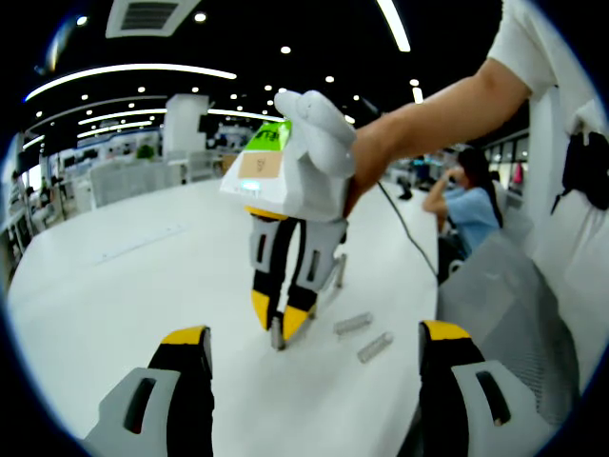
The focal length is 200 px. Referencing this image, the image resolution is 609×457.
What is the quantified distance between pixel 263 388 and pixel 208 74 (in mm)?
5575

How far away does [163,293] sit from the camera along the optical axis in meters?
0.246

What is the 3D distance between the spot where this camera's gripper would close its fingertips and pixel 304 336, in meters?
0.132

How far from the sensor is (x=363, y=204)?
85.6cm

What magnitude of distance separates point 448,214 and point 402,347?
2.831 feet

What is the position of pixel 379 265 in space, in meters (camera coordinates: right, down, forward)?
(0.141, 0.067, 0.401)

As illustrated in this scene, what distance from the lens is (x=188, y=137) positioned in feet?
13.883

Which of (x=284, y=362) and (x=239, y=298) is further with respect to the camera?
(x=239, y=298)

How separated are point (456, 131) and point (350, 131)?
0.572ft

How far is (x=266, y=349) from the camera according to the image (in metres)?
0.202

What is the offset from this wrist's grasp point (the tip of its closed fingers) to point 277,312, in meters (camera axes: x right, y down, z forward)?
(-0.039, 0.025, 0.082)

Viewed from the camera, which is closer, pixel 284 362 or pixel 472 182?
pixel 284 362

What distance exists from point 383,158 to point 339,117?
0.316ft

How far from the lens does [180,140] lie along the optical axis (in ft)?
13.401

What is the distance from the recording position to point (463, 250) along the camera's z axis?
853mm

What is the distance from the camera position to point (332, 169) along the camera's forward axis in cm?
9.0

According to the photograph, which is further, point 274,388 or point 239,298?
point 239,298

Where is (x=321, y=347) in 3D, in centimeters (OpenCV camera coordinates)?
(1.2, 13.7, 21.3)

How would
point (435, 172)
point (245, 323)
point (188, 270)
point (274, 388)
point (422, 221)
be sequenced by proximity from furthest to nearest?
1. point (435, 172)
2. point (422, 221)
3. point (188, 270)
4. point (245, 323)
5. point (274, 388)

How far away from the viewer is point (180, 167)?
2330mm

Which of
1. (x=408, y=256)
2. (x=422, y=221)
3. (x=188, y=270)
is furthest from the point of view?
(x=422, y=221)

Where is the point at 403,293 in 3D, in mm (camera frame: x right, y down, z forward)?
(163, 107, 319)

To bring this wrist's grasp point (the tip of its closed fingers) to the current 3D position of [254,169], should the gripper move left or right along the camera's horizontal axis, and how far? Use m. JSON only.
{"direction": "left", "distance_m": 0.033}

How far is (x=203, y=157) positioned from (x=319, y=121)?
130.88 inches

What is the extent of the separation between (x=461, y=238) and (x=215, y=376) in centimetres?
112.4

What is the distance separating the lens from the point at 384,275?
0.368 m

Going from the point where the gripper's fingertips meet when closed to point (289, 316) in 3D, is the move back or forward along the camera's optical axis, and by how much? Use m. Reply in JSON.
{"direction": "forward", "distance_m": 0.061}
